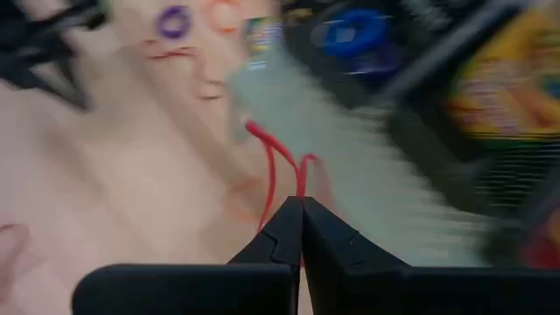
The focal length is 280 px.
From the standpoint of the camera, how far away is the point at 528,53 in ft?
0.593

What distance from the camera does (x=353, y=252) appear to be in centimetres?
6.5

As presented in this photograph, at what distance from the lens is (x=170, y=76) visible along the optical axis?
0.389 meters

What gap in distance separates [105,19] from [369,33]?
314 mm

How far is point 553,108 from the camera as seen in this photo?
185 mm

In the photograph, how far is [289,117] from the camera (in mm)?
227

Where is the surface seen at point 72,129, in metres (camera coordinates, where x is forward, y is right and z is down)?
(0.353, -0.260, -0.038)

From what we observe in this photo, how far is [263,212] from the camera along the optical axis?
35.4 cm

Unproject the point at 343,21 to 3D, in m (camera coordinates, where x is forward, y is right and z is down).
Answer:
(0.249, 0.058, -0.122)

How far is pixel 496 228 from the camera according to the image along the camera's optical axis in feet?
0.628

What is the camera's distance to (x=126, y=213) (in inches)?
13.15

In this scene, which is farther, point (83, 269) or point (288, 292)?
point (83, 269)

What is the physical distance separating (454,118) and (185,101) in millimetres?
314

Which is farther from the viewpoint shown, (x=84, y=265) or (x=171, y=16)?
(x=171, y=16)

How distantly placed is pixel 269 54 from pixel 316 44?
41mm

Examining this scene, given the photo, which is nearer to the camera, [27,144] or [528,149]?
[528,149]

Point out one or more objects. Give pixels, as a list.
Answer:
- thin red rubber band (273,175)

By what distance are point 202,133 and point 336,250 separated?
33.2 cm
